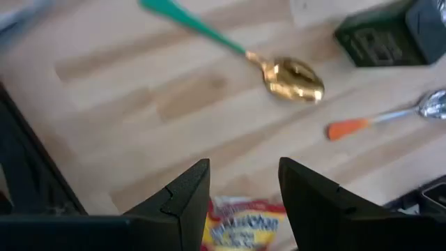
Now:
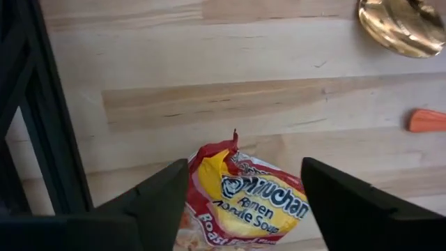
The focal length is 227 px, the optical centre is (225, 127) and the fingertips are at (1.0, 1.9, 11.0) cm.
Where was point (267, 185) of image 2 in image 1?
[243, 218]
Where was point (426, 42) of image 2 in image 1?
[312, 94]
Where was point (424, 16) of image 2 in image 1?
[306, 78]
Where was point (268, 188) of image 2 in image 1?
[244, 219]
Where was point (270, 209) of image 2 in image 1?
[251, 232]
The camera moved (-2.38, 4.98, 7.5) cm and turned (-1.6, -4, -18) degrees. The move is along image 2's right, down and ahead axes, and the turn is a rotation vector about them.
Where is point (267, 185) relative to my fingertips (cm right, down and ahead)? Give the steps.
Same point in image 1: (243, 218)
Lens distortion: small
With the camera's turn undone = (243, 218) rotated by (1.6, 4, 18) degrees = (231, 215)
Disparity in x = 231 - 267 = -36 px
Pixels from centre = 231 - 225 = 6 px
Depth = (focal length · move right - pixels from centre · move ahead) / disparity = (227 · (-2.38) - 6 · 7.5) / (-36) = (-540.26 - 45) / (-36) = -585.26 / (-36) = 16.3 cm
Right of the camera = (x - centre x) · depth / focal length = (267 - 225) · 16.3 / 227 = 3.0 cm
Down from the camera = (y - centre y) · depth / focal length = (185 - 127) · 16.3 / 227 = 4.2 cm
Offset = (right, down, depth) - fingertips = (3.0, 4.2, 16.3) - (1.0, 1.9, 11.0) = (2.0, 2.3, 5.3) cm
Between the fingers? no
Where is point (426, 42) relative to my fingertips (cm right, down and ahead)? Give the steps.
Same point in image 1: (312, 94)
Lens distortion: small
With the camera's turn undone = (312, 94) rotated by (1.6, 4, 18) degrees = (338, 119)
Disparity in x = 338 - 426 = -88 px
Pixels from centre = 338 - 225 = 113 px
Depth = (focal length · move right - pixels from centre · move ahead) / disparity = (227 · (-2.38) - 113 · 7.5) / (-88) = (-540.26 - 847.5) / (-88) = -1387.76 / (-88) = 15.8 cm
Right of the camera ≈ 14.3 cm
Down from the camera ≈ -6.0 cm
Offset = (right, down, depth) - fingertips = (14.3, -6.0, 15.8) - (1.0, 1.9, 11.0) = (13.3, -7.9, 4.8) cm
Between the fingers? no
